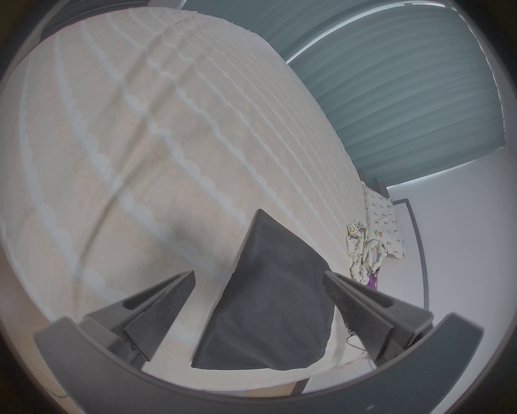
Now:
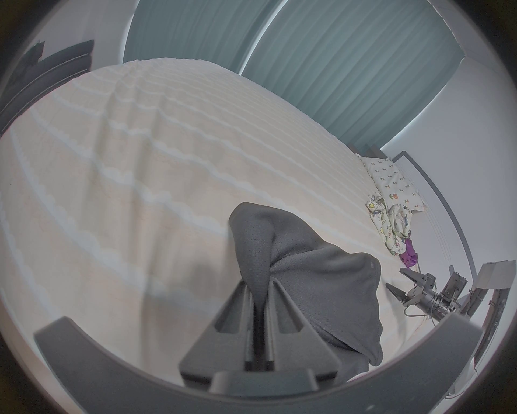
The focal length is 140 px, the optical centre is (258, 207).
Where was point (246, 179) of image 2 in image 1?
[241, 149]
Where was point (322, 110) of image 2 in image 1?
[349, 128]
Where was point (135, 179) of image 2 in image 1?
[148, 110]
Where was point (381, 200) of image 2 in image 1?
[364, 229]
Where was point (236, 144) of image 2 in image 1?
[248, 118]
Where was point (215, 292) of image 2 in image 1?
[171, 223]
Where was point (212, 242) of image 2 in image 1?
[187, 184]
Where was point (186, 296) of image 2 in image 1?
[146, 215]
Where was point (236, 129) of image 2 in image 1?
[254, 106]
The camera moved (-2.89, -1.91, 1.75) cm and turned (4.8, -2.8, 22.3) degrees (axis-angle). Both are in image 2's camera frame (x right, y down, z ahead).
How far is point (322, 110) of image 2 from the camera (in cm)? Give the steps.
Match in image 1: (349, 128)
Lens distortion: too large to triangulate
Estimated depth ≈ 118.3 cm
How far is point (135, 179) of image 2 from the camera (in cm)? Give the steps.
Match in image 1: (148, 110)
Lens distortion: too large to triangulate
Estimated depth ≈ 12.1 cm
